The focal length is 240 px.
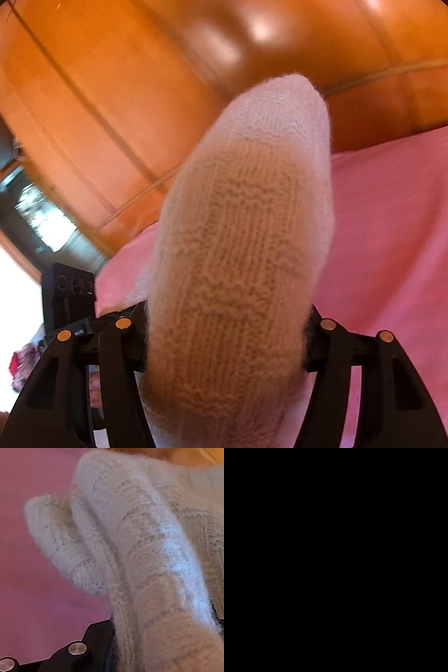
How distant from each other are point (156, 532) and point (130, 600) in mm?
28

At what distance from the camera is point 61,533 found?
0.12 meters

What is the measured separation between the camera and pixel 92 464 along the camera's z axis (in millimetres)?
108

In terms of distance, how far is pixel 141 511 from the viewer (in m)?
0.09

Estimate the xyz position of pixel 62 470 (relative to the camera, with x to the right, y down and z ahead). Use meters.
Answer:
(-0.073, -0.121, 0.317)

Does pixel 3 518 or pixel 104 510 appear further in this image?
pixel 3 518

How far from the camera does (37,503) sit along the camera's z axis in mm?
137

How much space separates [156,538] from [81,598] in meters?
0.15

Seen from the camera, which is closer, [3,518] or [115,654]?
[115,654]

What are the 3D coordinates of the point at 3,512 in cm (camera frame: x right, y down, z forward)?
(-10.9, -4.3, 21.9)

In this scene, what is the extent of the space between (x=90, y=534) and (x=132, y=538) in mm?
23

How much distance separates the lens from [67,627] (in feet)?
0.65

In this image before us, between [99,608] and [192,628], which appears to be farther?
[99,608]

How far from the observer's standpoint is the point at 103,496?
0.339ft

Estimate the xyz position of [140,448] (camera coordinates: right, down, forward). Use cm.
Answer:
(5.6, -24.6, 49.3)

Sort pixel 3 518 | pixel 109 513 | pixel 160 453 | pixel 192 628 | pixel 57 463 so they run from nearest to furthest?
pixel 192 628 < pixel 109 513 < pixel 3 518 < pixel 57 463 < pixel 160 453

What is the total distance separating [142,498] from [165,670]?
0.07 m

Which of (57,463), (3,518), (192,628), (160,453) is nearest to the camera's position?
(192,628)

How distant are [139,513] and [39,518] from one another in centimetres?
6.5

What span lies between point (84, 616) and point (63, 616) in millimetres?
21

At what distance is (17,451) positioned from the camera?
0.899 ft

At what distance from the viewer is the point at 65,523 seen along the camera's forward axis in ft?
0.41

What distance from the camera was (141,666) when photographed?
83 millimetres
